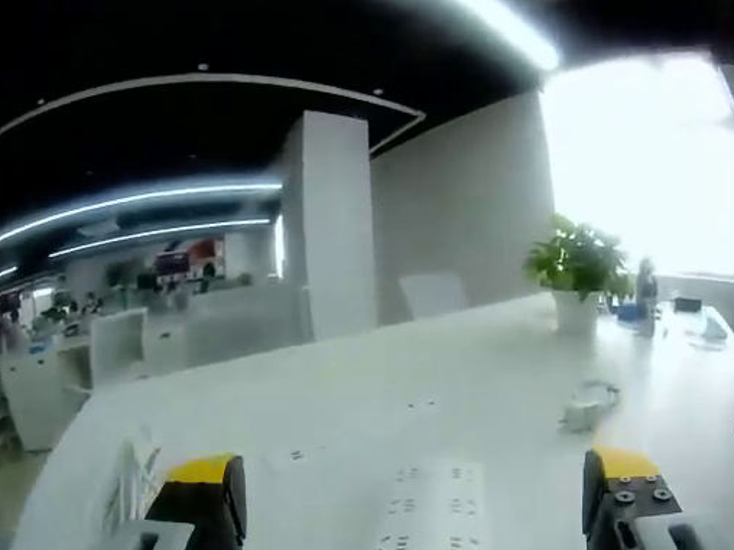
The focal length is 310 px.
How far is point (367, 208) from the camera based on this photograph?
2.949 meters

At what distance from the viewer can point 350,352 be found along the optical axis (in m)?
0.778

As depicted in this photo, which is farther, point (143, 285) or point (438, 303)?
point (143, 285)

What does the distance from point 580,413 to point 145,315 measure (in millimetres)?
1837

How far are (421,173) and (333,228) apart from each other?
107.7 cm

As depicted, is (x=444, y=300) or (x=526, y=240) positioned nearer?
(x=444, y=300)

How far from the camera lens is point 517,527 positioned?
17.1cm

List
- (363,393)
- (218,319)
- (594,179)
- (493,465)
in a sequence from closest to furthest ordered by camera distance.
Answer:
(493,465)
(363,393)
(218,319)
(594,179)

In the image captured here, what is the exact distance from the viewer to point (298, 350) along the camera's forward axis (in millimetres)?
841

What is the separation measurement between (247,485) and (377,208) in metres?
3.512

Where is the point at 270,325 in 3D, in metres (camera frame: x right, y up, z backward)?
(-0.342, -0.169, -1.034)

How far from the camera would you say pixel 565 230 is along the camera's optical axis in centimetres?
76.7

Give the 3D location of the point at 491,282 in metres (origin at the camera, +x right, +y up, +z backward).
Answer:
(1.040, -0.045, -2.411)

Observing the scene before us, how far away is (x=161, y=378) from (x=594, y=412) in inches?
36.23

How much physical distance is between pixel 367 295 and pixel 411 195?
3.757ft

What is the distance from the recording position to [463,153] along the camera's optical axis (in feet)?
8.337

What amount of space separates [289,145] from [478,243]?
2.084 m

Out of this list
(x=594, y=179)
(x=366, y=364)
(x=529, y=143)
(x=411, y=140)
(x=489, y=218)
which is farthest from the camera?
(x=411, y=140)

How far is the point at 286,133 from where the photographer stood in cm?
295.7

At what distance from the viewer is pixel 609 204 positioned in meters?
1.606

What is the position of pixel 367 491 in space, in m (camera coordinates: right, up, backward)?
(-0.006, -0.221, -0.258)

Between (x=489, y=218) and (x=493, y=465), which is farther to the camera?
(x=489, y=218)

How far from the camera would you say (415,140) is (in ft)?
9.894
